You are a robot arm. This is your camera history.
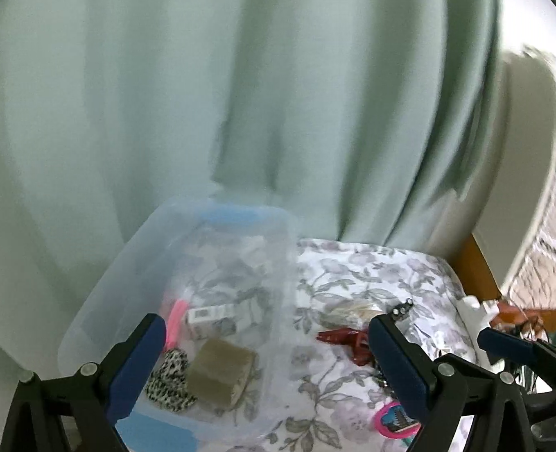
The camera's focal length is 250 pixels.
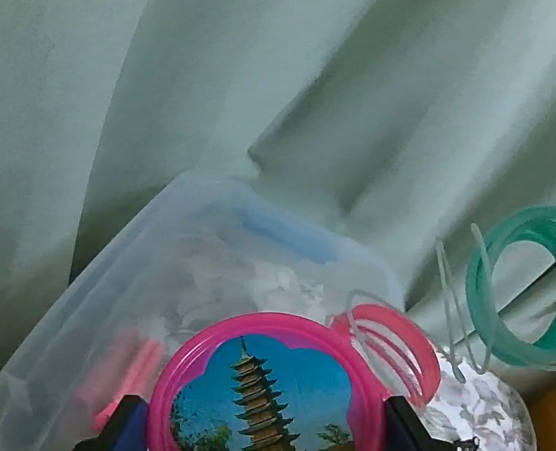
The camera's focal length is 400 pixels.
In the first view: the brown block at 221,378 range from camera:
23 cm.
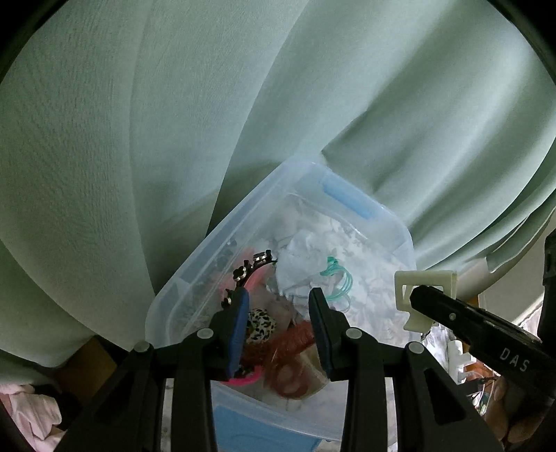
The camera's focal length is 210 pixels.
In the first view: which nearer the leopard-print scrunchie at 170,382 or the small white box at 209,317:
The leopard-print scrunchie.
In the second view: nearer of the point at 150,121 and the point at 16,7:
The point at 16,7.
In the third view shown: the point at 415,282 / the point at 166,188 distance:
25 cm.
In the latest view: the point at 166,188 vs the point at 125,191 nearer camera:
The point at 125,191.
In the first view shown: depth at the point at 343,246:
55 cm.
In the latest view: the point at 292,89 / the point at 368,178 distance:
24 cm.
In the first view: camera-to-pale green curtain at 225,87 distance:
39 cm.
